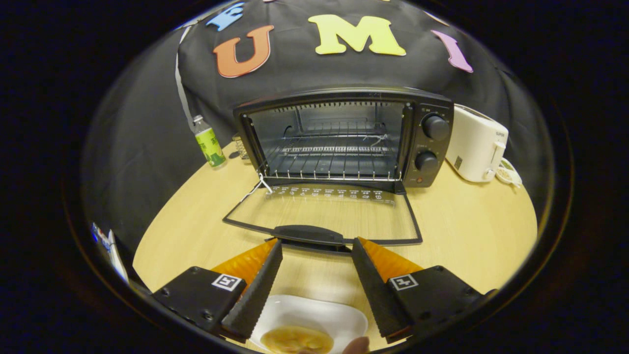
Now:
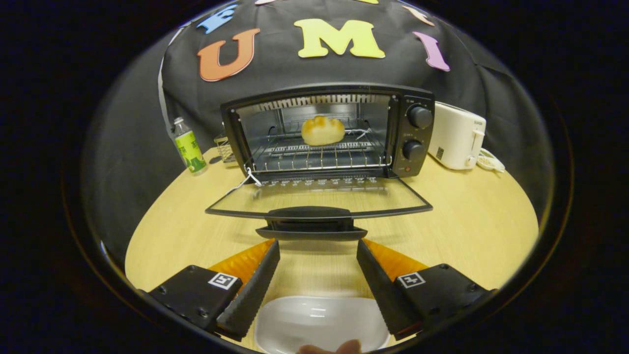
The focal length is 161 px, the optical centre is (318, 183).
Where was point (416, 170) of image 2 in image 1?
[429, 182]
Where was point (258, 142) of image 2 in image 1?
[274, 143]
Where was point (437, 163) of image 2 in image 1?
[454, 173]
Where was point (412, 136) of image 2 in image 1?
[426, 148]
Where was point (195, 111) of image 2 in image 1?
[215, 106]
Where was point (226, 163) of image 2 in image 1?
[244, 160]
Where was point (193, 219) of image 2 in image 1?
[209, 212]
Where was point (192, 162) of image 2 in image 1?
[212, 158]
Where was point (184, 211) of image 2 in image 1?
[202, 205]
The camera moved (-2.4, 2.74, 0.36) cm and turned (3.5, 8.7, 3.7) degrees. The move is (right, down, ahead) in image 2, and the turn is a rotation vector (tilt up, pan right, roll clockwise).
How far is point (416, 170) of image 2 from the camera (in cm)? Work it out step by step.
In image 1: (429, 182)
Lens distortion: too large to triangulate
Estimated depth ≈ 25.0 cm
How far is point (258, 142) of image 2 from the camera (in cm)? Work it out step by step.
In image 1: (274, 143)
Lens distortion: too large to triangulate
Estimated depth ≈ 29.4 cm
